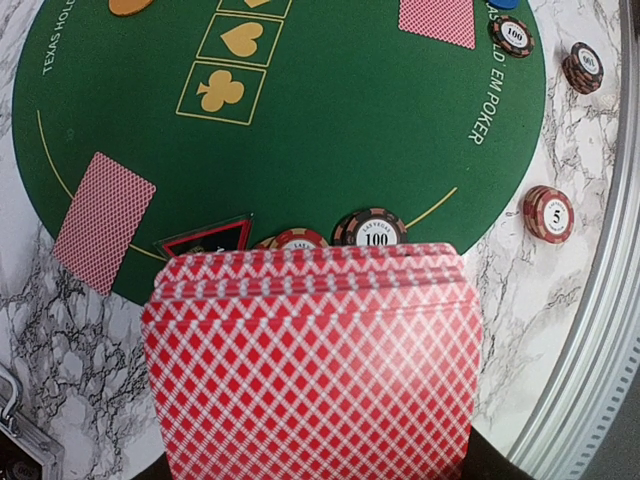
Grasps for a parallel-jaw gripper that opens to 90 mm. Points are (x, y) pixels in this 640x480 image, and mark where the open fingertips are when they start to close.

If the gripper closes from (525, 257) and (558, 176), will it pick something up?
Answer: Yes

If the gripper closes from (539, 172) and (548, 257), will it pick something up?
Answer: Yes

